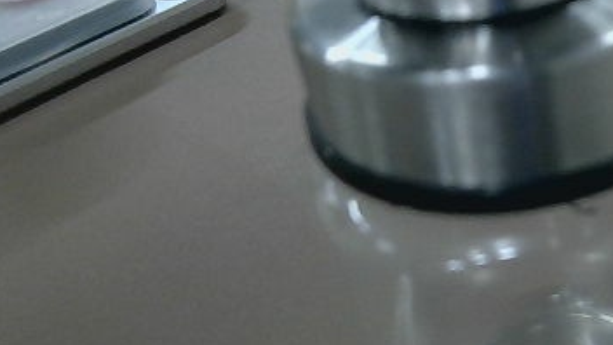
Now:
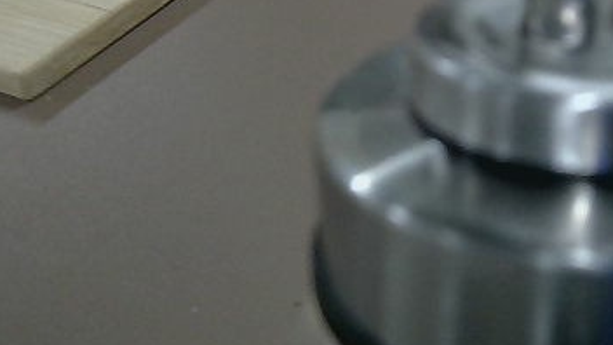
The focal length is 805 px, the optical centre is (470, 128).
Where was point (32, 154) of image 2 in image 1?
hidden
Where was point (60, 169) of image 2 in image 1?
hidden
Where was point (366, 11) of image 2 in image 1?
out of view
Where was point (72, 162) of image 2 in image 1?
hidden
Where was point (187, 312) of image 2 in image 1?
out of view
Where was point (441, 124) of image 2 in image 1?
moved
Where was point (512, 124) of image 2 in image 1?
moved
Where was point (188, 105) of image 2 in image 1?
out of view
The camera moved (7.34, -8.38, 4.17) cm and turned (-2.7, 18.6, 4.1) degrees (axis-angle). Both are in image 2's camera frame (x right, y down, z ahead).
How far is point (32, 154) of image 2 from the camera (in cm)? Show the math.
Same point in image 1: hidden, so can't triangulate
Estimated depth ≈ 37.1 cm
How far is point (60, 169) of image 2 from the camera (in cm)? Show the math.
Same point in image 1: hidden, so can't triangulate
Estimated depth ≈ 36.3 cm
